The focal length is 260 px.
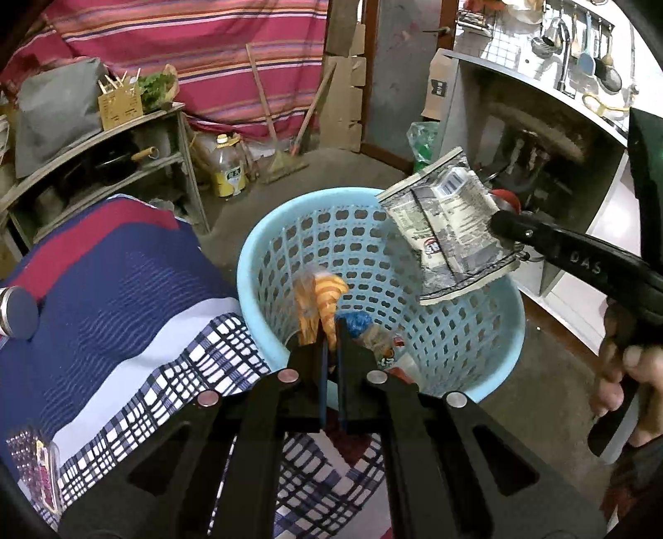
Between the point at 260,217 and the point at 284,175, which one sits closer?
the point at 260,217

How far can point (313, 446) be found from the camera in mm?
110

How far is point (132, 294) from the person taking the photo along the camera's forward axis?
0.550ft

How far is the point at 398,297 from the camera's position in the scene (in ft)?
1.18

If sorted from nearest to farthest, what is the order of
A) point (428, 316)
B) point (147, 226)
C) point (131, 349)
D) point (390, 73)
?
1. point (131, 349)
2. point (147, 226)
3. point (428, 316)
4. point (390, 73)

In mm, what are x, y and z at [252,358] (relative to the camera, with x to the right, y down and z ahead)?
(-47, 56, 140)

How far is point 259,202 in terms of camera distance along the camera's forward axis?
116.9 cm

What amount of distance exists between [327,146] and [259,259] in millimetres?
1699

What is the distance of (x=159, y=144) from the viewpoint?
0.68 m

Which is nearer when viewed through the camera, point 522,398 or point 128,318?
point 128,318

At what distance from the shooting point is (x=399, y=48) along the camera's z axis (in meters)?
1.04

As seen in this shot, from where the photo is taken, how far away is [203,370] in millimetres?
132

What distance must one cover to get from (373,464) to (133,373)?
6.45 inches

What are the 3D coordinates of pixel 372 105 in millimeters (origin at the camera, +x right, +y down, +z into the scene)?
(261, -1011, 1399)

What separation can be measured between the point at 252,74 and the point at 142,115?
0.75 metres

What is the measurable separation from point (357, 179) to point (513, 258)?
1321 mm

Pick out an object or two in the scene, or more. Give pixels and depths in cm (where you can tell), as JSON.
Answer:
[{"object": "round tin", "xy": [17, 311]}, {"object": "blue basket", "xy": [477, 332], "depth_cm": 22.8}]

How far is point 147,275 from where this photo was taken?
0.18 metres
